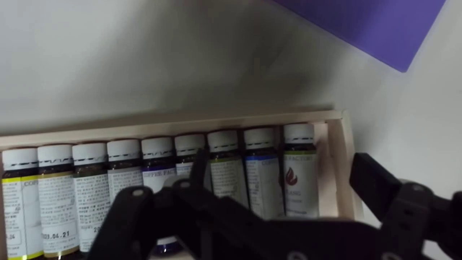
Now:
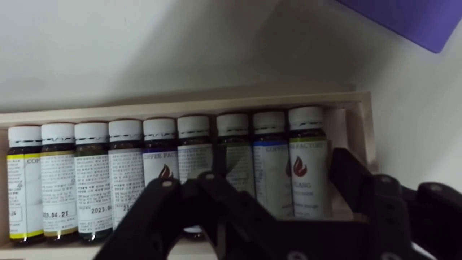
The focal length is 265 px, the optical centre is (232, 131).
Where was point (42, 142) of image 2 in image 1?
[38, 164]
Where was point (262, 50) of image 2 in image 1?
[251, 70]
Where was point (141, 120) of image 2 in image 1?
[139, 139]
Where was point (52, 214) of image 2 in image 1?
[53, 235]
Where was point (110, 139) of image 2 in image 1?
[109, 159]
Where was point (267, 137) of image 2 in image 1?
[258, 151]
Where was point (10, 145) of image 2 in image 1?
[5, 168]
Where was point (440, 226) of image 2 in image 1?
on the gripper
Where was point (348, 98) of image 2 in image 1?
[330, 115]
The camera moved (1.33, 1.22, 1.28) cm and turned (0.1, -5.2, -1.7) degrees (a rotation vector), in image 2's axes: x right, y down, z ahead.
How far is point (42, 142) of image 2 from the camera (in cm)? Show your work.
Match in image 1: (38, 164)
Lens distortion: small
With the camera's turn undone = (38, 164) rotated by (-0.1, 5.2, 1.7) degrees = (72, 157)
Parallax in x = 72 - 42 = 30 px
Pixels from centre = 72 - 232 = -160 px
Depth = (focal length * move right - pixels from centre * move ahead) / parallax = (265 * 1.33 - (-160) * 1.28) / 30 = (352.45 - (-204.8)) / 30 = 557.25 / 30 = 18.6 cm
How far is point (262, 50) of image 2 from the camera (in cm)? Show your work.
Match in image 1: (251, 70)
Lens distortion: small
With the camera's turn undone = (251, 70) rotated by (-0.1, 5.2, 1.7) degrees = (277, 71)
Parallax in y = 71 - 50 = 21 px
Pixels from centre = 71 - 131 = -60 px
Depth = (focal length * move down - pixels from centre * move ahead) / parallax = (265 * 1.22 - (-60) * 1.28) / 21 = (323.3 - (-76.8)) / 21 = 400.1 / 21 = 19.1 cm
